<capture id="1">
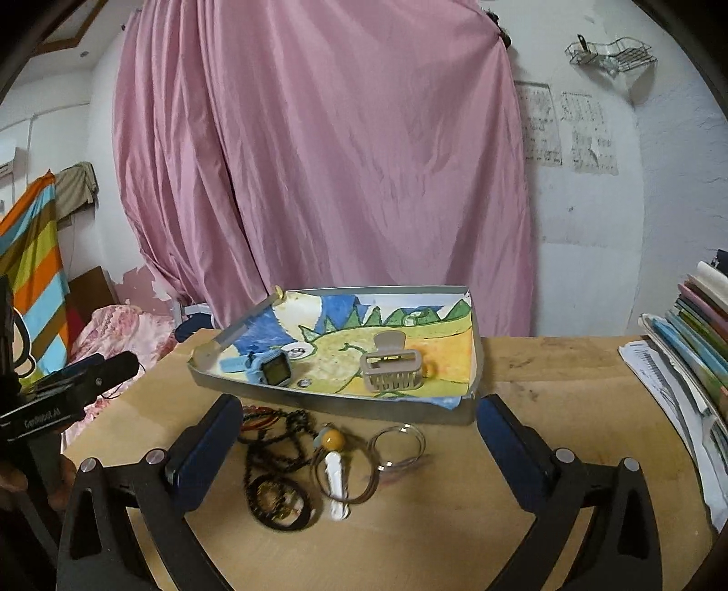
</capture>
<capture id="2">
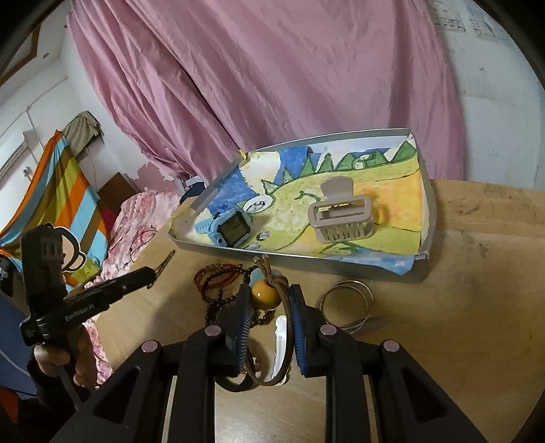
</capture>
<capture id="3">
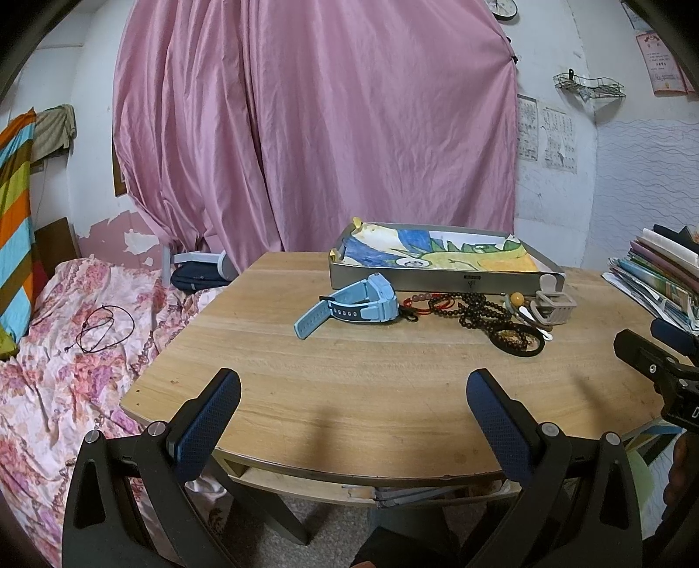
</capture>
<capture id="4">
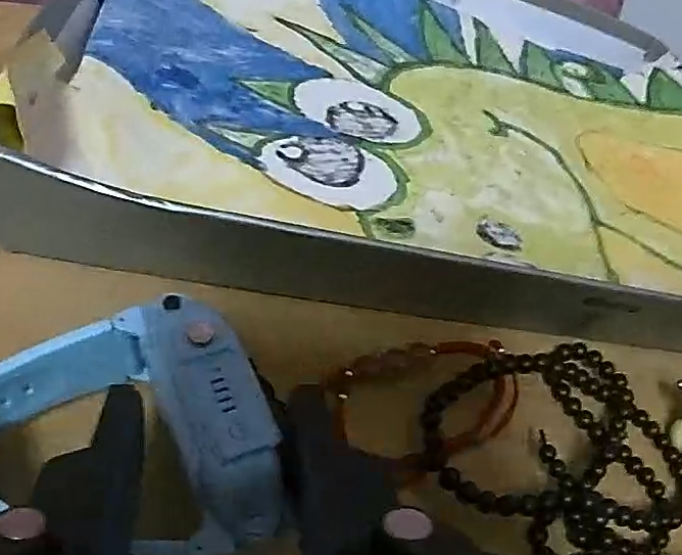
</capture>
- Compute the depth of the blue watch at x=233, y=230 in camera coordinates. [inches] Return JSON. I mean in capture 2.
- {"answer_in": 10}
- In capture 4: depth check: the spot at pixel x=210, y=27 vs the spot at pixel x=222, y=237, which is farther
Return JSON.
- {"answer": "spot at pixel x=210, y=27"}
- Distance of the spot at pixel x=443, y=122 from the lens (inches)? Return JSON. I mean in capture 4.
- {"answer_in": 10}
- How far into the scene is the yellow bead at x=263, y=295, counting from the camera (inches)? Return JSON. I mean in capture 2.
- {"answer_in": 4}
